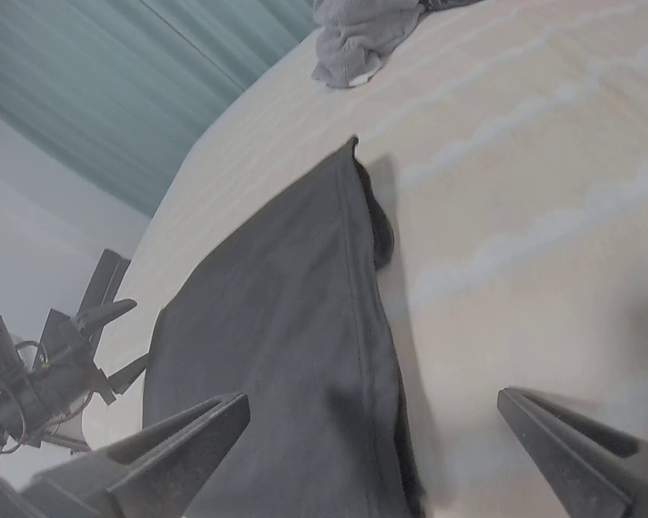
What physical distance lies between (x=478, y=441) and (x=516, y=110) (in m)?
0.173

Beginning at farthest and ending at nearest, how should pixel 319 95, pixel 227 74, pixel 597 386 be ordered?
pixel 227 74
pixel 319 95
pixel 597 386

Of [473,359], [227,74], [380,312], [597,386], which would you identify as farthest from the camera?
[227,74]

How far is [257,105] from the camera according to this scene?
26.37 inches

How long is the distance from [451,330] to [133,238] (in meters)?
2.776

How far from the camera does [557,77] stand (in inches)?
4.49

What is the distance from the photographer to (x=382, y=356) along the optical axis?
0.110 metres

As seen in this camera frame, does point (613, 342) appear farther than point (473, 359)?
No

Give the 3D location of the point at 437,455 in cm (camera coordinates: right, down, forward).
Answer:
(4.0, 7.4, 8.4)

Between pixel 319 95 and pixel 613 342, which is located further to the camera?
pixel 319 95

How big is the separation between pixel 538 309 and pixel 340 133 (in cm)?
23.2

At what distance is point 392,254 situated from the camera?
144mm

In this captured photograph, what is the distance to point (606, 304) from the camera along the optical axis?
65 mm

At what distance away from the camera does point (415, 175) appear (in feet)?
0.526

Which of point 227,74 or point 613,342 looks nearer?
point 613,342

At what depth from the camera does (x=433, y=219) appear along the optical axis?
13.6cm

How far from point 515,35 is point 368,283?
0.244 metres

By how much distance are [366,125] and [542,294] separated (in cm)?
20.3

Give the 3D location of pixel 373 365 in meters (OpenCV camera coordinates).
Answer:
(0.020, 0.045, 0.111)

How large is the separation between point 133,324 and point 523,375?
641 millimetres

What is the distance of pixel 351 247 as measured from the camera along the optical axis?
0.470 ft

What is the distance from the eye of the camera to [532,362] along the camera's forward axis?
7.6 cm

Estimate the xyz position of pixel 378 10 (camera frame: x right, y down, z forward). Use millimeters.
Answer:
(57, -315, 271)
